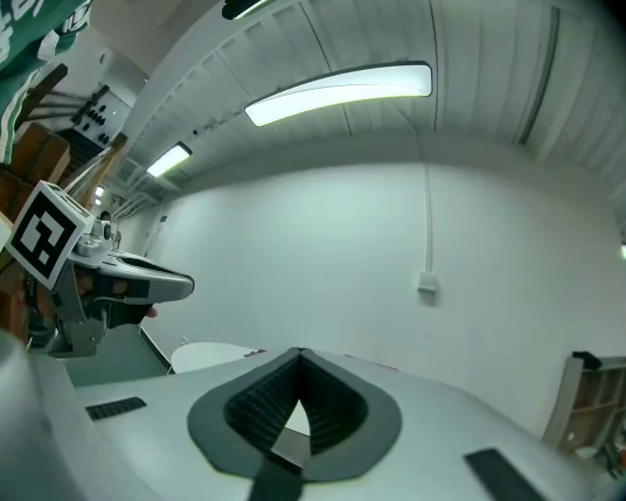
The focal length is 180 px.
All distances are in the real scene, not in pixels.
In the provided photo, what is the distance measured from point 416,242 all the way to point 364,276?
1.115 ft

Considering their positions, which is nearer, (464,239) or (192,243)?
(464,239)

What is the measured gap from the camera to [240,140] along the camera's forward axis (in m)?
1.693

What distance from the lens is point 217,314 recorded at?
47.48 inches

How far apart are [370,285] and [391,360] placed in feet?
1.285

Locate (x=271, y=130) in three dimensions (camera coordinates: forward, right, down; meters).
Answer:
(1.532, -0.384, -1.180)

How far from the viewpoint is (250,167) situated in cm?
179.4

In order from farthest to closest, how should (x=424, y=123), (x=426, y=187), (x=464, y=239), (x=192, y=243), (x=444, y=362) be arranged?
(x=192, y=243), (x=424, y=123), (x=426, y=187), (x=464, y=239), (x=444, y=362)

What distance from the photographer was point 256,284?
3.859ft

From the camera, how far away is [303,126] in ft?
4.759

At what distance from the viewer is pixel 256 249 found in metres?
1.298

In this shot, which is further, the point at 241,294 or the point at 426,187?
the point at 241,294

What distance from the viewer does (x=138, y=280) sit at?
10.3cm

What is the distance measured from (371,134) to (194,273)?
2.048m

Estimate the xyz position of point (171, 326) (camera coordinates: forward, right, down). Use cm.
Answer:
(139.0, -145.0, 76.1)

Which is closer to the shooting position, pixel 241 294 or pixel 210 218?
pixel 241 294

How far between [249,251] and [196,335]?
86.7 centimetres

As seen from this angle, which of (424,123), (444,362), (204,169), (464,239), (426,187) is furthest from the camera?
(204,169)

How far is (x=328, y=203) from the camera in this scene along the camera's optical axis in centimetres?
121.1

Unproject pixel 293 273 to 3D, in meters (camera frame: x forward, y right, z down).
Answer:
(1.102, -0.121, 0.147)

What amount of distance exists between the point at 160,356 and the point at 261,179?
217.8 cm

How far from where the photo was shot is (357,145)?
1.341m

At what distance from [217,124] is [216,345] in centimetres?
195.6
